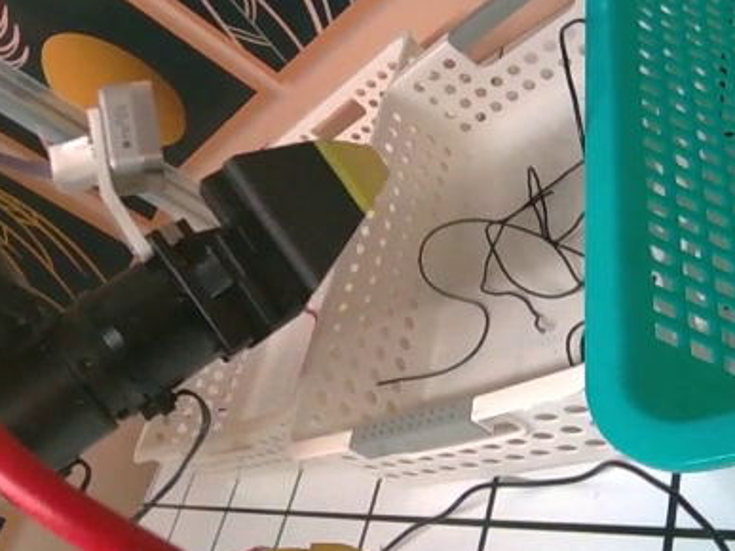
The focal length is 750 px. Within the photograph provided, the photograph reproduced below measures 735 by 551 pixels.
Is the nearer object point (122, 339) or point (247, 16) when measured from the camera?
point (122, 339)

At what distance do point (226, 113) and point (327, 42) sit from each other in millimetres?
177

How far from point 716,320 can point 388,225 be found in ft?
0.912

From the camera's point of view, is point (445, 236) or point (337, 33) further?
point (337, 33)

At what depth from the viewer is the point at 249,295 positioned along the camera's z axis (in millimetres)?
283

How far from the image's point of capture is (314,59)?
28.29 inches

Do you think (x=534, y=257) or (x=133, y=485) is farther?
(x=133, y=485)

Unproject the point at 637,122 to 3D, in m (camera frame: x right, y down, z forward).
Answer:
(0.099, -0.056, 0.290)

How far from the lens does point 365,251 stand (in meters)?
0.486

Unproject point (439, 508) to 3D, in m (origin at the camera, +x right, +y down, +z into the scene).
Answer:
(0.039, 0.127, 0.410)

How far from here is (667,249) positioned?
0.259 meters

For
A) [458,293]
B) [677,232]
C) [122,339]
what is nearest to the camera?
[677,232]

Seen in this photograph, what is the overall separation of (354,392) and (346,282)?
0.070 m

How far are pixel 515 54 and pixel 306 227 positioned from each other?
281 mm

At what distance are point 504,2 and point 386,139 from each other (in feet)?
0.379

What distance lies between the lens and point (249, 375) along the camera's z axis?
0.694m

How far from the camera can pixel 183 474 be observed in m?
0.725

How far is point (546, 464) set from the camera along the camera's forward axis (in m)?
0.346

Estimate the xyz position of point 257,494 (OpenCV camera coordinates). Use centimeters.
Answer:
(-8.7, 17.3, 58.0)

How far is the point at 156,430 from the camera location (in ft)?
2.043

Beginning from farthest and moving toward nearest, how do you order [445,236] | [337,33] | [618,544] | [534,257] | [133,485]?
1. [133,485]
2. [337,33]
3. [445,236]
4. [534,257]
5. [618,544]

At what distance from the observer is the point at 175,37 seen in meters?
0.741

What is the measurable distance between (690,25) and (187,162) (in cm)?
67.7
